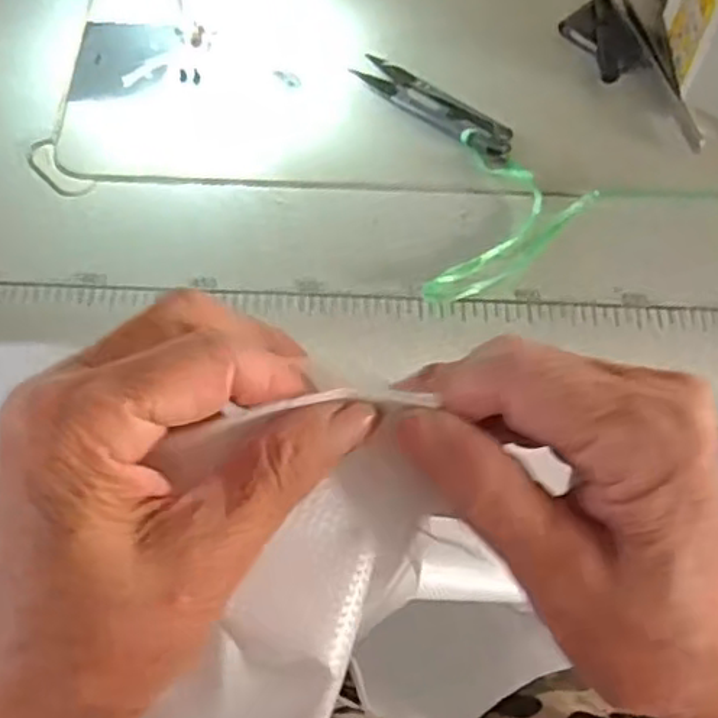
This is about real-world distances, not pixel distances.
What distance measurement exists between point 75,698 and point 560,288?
0.938ft

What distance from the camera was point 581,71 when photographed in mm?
462

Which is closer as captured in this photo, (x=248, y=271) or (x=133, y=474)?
(x=133, y=474)

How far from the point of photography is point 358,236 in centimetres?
40.1

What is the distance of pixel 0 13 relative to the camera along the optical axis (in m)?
0.490

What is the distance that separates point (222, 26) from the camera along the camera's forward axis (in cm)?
47.4

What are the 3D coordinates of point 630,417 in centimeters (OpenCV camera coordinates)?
(6.2, 1.4, 18.8)

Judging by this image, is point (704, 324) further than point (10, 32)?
No

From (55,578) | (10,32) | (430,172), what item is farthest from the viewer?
(10,32)

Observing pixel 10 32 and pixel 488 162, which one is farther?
pixel 10 32

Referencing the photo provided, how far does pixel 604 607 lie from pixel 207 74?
36.6 cm

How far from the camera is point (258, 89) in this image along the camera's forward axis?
45.5 cm

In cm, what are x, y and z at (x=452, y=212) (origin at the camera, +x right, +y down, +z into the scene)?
(4.5, -6.9, 40.8)

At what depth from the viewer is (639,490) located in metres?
0.188

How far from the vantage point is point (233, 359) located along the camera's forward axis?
196 millimetres

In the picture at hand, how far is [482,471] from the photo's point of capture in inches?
7.79

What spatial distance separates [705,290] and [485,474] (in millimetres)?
236

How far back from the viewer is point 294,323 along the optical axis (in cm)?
37.7

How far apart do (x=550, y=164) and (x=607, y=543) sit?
0.891ft

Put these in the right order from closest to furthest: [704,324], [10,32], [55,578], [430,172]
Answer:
[55,578] < [704,324] < [430,172] < [10,32]

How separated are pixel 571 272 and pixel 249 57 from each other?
21.2 centimetres

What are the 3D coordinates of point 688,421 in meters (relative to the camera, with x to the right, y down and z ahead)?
(0.075, 0.015, 0.188)

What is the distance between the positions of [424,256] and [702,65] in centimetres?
16.9
